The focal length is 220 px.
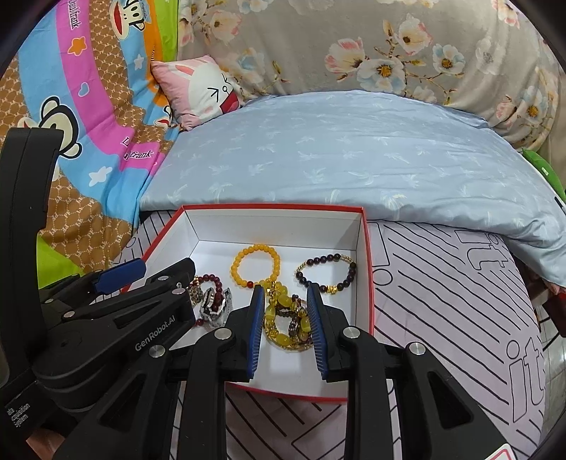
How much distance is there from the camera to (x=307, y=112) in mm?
647

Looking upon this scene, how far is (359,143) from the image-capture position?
1.369 ft

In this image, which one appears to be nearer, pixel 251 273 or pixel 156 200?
pixel 251 273

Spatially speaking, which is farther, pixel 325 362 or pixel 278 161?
pixel 278 161

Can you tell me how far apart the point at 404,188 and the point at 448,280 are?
0.483ft

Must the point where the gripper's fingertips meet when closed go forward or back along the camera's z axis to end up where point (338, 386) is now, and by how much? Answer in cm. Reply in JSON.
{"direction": "forward", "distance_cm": 2.2}

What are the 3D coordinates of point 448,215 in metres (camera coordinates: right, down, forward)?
(0.234, -0.033, 0.248)

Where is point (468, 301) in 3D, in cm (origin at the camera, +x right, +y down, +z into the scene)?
(20.9, 7.2, 17.6)

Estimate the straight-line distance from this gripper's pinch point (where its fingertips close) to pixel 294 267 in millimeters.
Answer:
123

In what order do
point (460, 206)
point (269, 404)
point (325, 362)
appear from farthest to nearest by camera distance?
point (460, 206) → point (269, 404) → point (325, 362)

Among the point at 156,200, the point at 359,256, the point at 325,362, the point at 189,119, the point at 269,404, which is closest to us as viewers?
the point at 325,362

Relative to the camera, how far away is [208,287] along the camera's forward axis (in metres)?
0.244

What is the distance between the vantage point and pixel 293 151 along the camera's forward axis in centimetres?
41.0

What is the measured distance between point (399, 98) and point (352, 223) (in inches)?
33.84

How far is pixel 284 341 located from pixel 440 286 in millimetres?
183

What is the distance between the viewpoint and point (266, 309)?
20.2 cm

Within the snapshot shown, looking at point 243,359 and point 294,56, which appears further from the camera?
point 294,56

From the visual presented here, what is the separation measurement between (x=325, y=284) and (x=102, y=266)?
1.362 ft

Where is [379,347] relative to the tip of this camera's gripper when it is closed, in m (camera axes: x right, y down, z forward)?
(0.032, 0.002, -0.064)

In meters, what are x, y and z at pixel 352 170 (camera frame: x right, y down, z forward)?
(0.112, -0.110, 0.334)

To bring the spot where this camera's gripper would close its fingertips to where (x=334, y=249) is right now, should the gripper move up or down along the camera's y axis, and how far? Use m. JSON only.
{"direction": "up", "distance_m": 0.023}

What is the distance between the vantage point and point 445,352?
14.8 centimetres

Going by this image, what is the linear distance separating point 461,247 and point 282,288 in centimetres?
25.0

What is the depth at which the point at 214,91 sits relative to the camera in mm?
709

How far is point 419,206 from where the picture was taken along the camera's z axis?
0.843 feet

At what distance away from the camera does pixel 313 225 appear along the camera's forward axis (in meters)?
0.245

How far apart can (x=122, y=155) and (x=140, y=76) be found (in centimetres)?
37.3
